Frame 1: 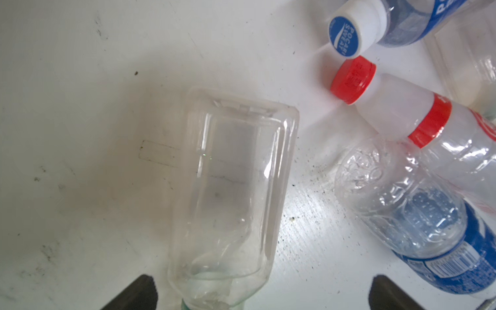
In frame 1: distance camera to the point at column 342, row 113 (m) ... 0.173
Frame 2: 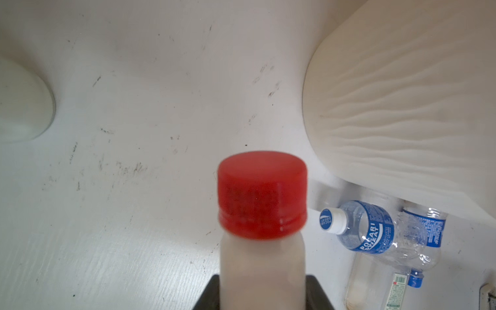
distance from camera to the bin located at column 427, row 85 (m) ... 0.133
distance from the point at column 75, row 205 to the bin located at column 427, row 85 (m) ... 0.304
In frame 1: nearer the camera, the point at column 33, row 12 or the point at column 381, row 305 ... point at column 381, row 305
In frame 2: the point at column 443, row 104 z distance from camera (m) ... 0.125
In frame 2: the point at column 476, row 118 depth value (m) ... 0.112
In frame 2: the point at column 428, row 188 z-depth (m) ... 0.163
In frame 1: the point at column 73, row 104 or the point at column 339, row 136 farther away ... point at column 339, row 136
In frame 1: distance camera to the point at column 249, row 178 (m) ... 0.164
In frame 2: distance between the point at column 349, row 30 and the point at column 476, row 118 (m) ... 0.153
